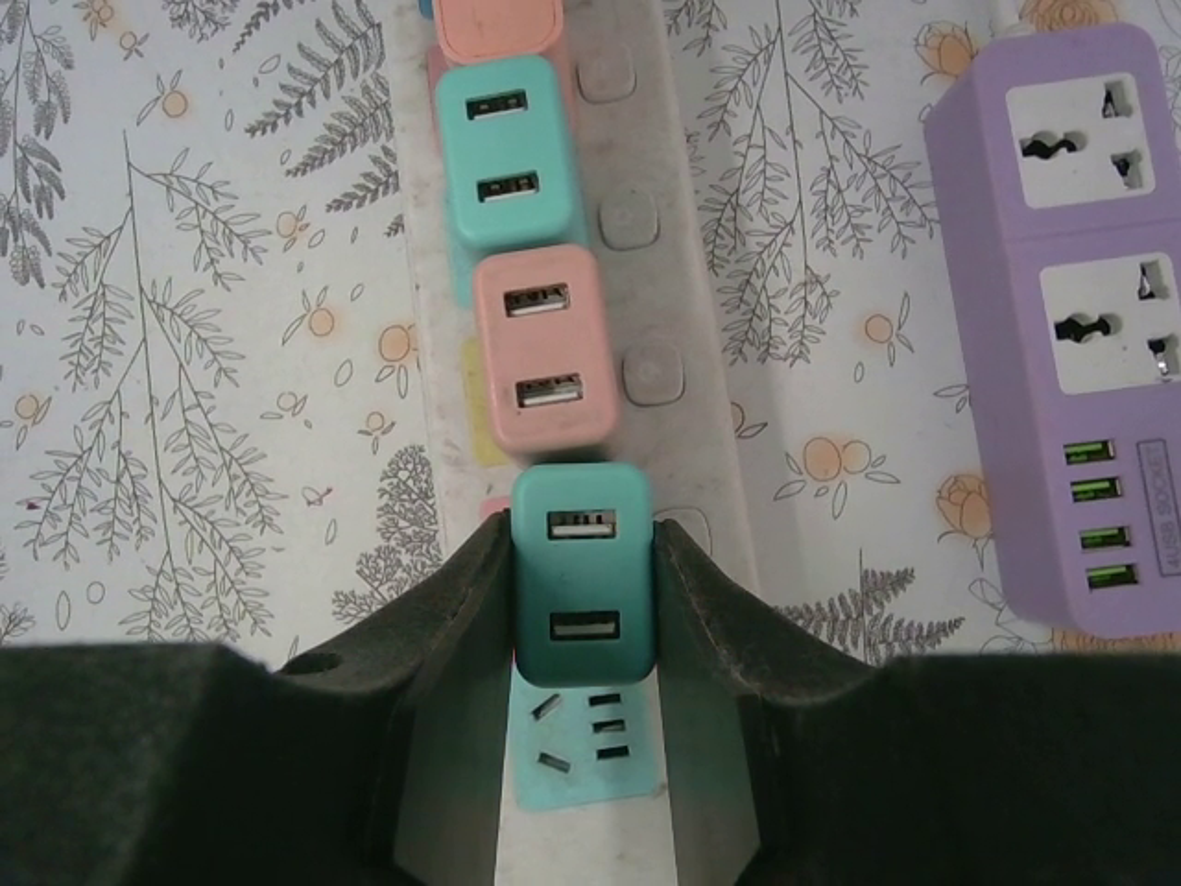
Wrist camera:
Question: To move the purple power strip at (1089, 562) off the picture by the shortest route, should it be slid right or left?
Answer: Right.

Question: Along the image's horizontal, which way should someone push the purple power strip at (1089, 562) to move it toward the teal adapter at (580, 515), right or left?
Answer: Left.

